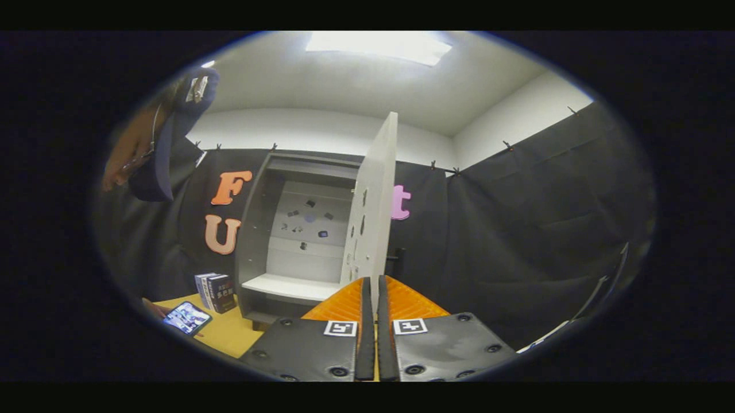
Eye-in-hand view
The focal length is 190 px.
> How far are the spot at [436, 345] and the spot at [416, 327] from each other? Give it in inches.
0.6 inches
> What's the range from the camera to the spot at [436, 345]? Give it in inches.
2.0 inches
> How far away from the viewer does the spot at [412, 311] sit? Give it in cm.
8.5 centimeters
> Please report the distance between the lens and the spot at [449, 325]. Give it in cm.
6.2 centimeters
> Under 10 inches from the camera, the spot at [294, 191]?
No
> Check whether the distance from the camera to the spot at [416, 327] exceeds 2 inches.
Yes
